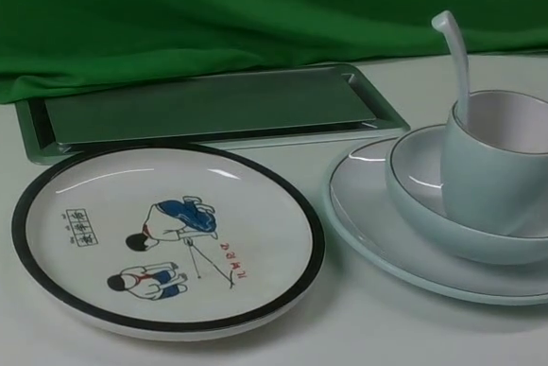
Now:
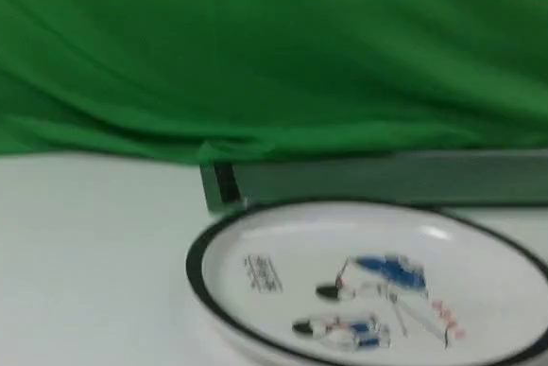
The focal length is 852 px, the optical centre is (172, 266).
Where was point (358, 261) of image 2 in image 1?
[160, 207]
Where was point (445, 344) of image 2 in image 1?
[230, 285]
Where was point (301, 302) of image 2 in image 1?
[114, 254]
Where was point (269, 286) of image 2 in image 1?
[86, 239]
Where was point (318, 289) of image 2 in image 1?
[128, 239]
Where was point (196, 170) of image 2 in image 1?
[11, 109]
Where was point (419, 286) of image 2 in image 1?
[210, 228]
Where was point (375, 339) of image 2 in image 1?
[175, 284]
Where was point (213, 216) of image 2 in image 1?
[31, 163]
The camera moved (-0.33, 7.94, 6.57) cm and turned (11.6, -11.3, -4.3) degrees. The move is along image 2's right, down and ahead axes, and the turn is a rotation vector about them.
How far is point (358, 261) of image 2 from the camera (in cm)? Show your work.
In image 1: (160, 207)
Lens distortion: small
With the camera's turn undone = (160, 207) rotated by (-11.6, 11.3, 4.3) degrees = (329, 387)
Shift in y = 387 - 261 = 126 px
Pixels from centre = 387 - 266 = 121 px
Depth = (focal length * move down - pixels from centre * move ahead) / shift = (852 * 7.94 - 121 * 6.57) / 126 = (6764.88 - 794.97) / 126 = 5969.91 / 126 = 47.4 cm
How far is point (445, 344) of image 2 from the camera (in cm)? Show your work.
In image 1: (230, 285)
Lens distortion: small
With the camera's turn undone = (230, 285) rotated by (-11.6, 11.3, 4.3) degrees = (399, 476)
Shift in y = 476 - 344 = 132 px
Pixels from centre = 476 - 266 = 210 px
Depth = (focal length * move down - pixels from centre * move ahead) / shift = (852 * 7.94 - 210 * 6.57) / 132 = (6764.88 - 1379.7) / 132 = 5385.18 / 132 = 40.8 cm
